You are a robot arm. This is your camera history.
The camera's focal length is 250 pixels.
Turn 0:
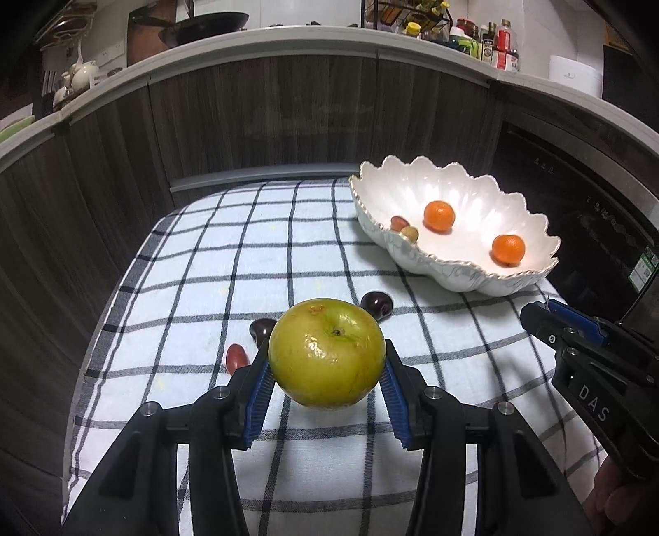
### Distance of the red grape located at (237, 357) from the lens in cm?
Depth: 18.0 centimeters.

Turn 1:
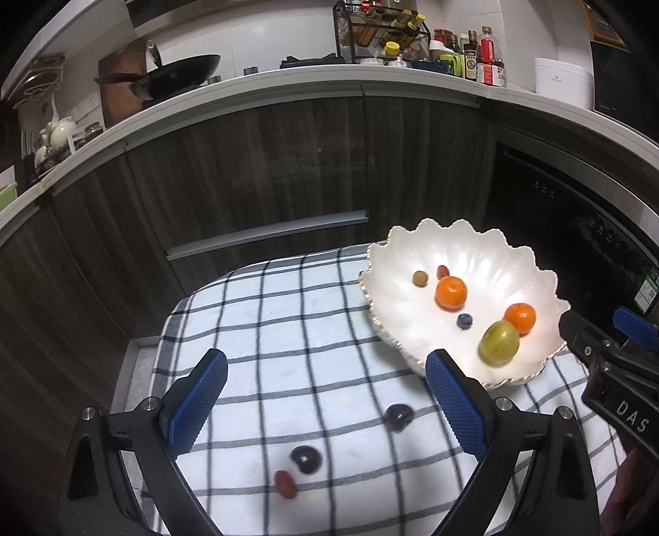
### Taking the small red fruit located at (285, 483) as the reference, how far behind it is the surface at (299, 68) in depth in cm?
My estimate is 21.7 centimeters.

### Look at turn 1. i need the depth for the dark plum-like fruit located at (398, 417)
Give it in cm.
20.9 centimeters from the camera.

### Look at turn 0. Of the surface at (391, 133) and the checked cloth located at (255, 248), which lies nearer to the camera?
It looks like the checked cloth located at (255, 248) is nearer.

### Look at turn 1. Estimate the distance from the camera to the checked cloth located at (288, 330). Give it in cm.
Depth: 32.3 centimeters.

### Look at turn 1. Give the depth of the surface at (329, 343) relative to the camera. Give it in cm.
The camera is 30.5 centimeters from the surface at (329, 343).

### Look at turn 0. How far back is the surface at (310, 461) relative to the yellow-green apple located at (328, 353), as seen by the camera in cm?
About 5.5 centimeters further away.

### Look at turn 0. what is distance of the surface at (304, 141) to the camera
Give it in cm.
About 59.5 centimeters.

